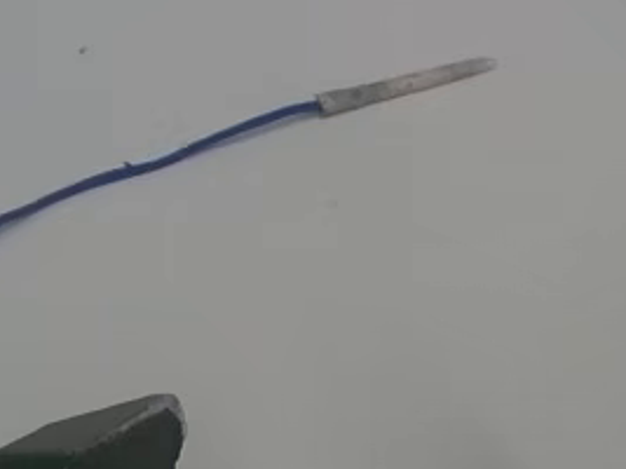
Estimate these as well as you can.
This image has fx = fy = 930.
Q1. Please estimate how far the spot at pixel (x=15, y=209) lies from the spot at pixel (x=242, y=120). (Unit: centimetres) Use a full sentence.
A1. The distance separating the spot at pixel (x=15, y=209) and the spot at pixel (x=242, y=120) is roughly 6.3 cm.

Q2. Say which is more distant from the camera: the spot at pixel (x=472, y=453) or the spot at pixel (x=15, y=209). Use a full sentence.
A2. Of the two, the spot at pixel (x=472, y=453) and the spot at pixel (x=15, y=209), the farther is the spot at pixel (x=15, y=209).

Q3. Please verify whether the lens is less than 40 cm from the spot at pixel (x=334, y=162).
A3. Yes.

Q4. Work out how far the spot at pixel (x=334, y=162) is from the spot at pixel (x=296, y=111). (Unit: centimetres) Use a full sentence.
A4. The segment joining the spot at pixel (x=334, y=162) and the spot at pixel (x=296, y=111) has a length of 2.3 cm.

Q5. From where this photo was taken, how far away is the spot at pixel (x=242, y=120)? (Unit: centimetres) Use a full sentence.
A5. The camera sees the spot at pixel (x=242, y=120) at a depth of 25.7 cm.

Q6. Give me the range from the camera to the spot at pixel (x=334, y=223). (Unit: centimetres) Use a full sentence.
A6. Looking through the camera, the spot at pixel (x=334, y=223) is about 22.5 cm away.

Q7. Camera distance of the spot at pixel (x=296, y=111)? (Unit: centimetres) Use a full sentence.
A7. The z-distance from the camera to the spot at pixel (x=296, y=111) is 25.7 cm.

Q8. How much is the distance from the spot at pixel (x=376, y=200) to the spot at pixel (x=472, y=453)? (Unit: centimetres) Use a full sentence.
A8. The real-world distance between the spot at pixel (x=376, y=200) and the spot at pixel (x=472, y=453) is approximately 7.8 cm.

